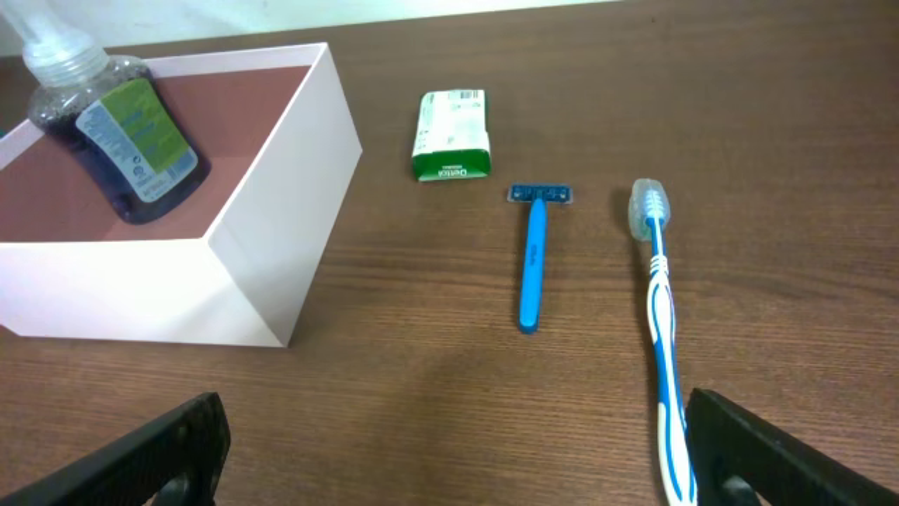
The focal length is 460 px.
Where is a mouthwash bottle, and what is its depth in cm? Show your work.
Location: (99, 110)
Edges: (53, 136), (136, 59)
Apparent size = √((136 − 53)² + (136 − 59)²) = 113 px
Real size ≈ 7.7 cm
Depth = focal length × real size / apparent size = 460 × 7.7 / 113 = 31.3 cm
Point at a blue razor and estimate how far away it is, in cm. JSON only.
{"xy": [538, 194], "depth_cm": 31.1}
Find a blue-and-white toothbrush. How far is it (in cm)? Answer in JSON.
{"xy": [651, 210], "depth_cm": 26.8}
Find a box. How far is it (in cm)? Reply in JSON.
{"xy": [198, 276], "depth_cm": 21.4}
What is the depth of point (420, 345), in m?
0.254
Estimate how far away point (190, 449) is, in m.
0.082
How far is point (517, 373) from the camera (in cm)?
23.6
